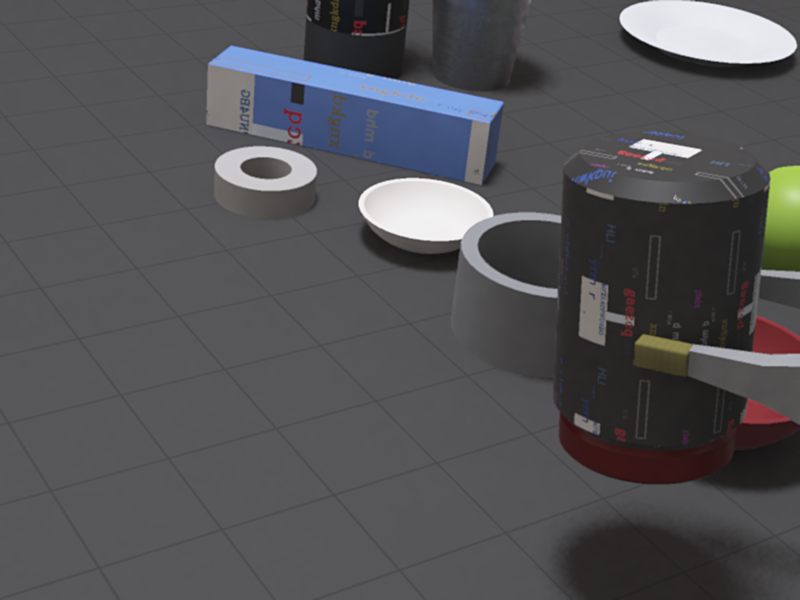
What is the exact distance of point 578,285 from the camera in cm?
53.4

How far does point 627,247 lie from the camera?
0.513m

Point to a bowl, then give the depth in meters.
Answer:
(422, 213), 0.872 meters

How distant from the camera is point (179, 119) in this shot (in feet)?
3.184

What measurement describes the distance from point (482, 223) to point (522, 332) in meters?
0.079

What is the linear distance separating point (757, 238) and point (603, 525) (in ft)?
0.562

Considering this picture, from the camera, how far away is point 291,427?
676mm

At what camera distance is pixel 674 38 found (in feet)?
3.940

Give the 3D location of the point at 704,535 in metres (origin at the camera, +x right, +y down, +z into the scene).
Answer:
(0.136, 0.105, 0.635)

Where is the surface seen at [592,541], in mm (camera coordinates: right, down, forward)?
(85, 106, 624)

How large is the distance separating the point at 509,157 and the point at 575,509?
37.8cm

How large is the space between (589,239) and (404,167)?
0.423 m

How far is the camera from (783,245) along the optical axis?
821 millimetres

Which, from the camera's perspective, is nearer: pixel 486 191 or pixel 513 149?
pixel 486 191

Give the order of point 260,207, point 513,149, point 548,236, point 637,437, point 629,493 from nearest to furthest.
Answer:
point 637,437 < point 629,493 < point 548,236 < point 260,207 < point 513,149

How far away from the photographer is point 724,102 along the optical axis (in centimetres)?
109.5

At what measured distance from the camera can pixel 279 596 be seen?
575mm

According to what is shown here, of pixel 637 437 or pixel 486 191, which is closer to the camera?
pixel 637 437
